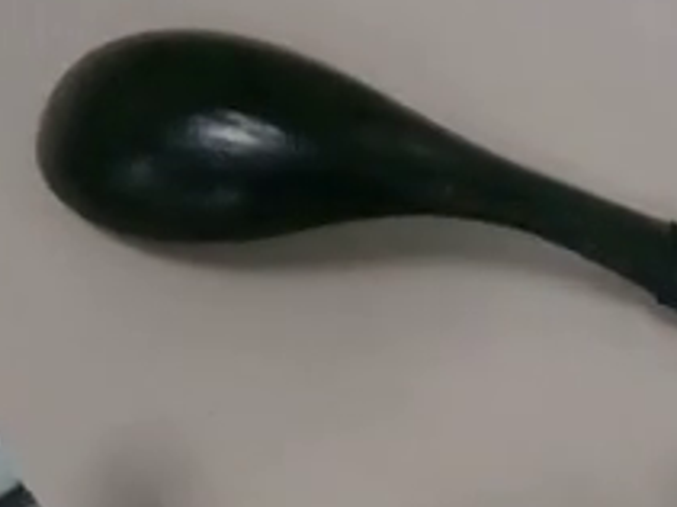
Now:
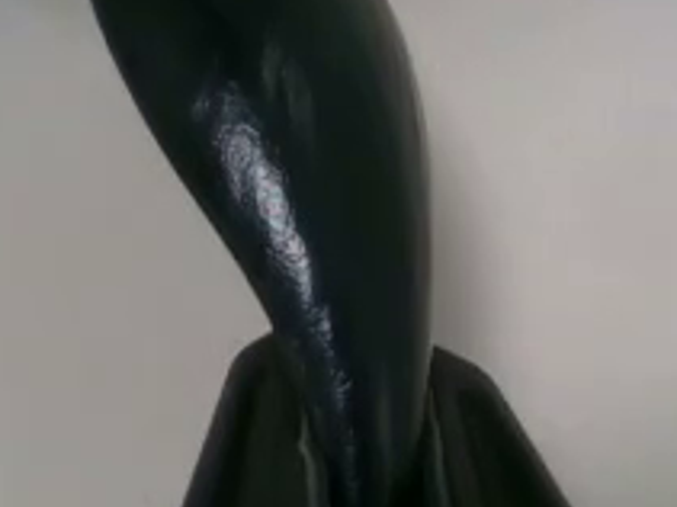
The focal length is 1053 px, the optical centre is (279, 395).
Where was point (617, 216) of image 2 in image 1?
[660, 49]
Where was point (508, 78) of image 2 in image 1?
out of view
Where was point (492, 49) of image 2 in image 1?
out of view
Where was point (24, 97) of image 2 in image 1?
out of view
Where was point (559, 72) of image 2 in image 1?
out of view
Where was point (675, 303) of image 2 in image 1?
out of view
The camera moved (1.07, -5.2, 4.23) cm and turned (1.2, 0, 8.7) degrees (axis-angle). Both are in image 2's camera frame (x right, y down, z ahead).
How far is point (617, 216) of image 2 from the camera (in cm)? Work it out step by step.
Same point in image 1: (660, 49)
Lens distortion: small
Corrected for the turn = (660, 49) rotated by (-1.2, 0, -8.7) degrees = (603, 20)
Disparity in y = 20 − 216 = -196 px
Pixels from centre = 20 − 395 = -375 px
Depth = (focal length × move down − pixels from centre × move ahead) / disparity = (1053 × (-5.2) − (-375) × 4.23) / (-196) = (-5475.6 − (-1586.25)) / (-196) = -3889.35 / (-196) = 19.8 cm
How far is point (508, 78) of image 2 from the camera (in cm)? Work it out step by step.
Same point in image 1: out of view, so can't triangulate
Estimated depth ≈ 19.9 cm
